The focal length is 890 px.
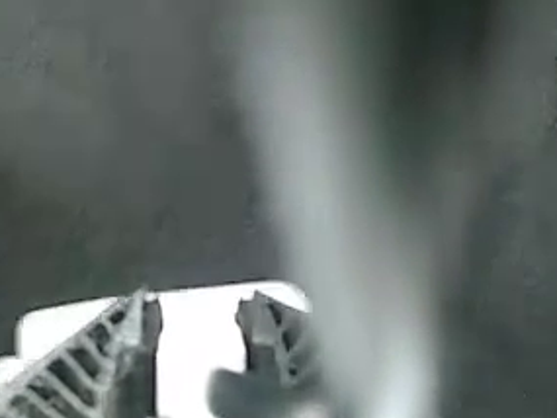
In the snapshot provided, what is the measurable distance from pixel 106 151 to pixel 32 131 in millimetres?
17

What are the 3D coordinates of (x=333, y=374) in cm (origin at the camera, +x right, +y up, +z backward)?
(0.7, -2.0, -10.9)

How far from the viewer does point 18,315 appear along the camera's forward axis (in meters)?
0.178

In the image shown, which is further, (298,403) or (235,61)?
(235,61)

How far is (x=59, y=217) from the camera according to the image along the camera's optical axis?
180mm

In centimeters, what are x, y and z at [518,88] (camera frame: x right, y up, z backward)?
(4.5, 2.2, -16.5)

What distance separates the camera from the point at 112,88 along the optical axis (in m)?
0.182

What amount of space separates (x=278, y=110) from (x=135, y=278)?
43mm

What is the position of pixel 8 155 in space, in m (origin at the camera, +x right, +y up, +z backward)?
(-0.056, 0.011, -0.184)

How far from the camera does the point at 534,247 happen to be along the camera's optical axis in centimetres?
16.0

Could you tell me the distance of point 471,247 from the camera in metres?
0.162

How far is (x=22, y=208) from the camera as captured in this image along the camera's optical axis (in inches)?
7.16

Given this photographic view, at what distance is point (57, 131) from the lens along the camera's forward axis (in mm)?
183

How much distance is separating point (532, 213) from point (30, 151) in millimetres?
101

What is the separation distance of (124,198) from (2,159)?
0.094 ft

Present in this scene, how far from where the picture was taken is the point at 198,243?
0.173 meters

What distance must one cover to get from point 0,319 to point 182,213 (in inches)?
1.69

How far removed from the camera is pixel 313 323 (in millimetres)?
119

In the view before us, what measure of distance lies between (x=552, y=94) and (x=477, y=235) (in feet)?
0.096
